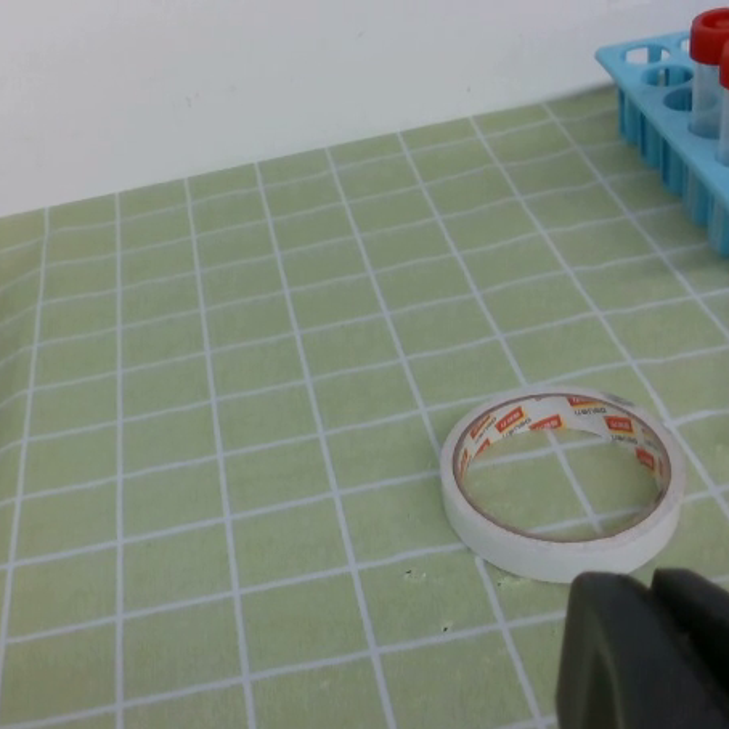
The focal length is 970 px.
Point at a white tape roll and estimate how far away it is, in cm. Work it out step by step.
Pixel: (527, 554)
Endpoints: (443, 490), (684, 479)
Apparent size = √((684 − 443)² + (490 − 479)²) = 241 px
Real size ≈ 9.4 cm
Depth = focal length × real size / apparent size = 970 × 9.4 / 241 = 37.8 cm
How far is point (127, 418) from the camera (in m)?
0.51
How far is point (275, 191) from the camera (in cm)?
66.8
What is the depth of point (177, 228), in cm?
65.2
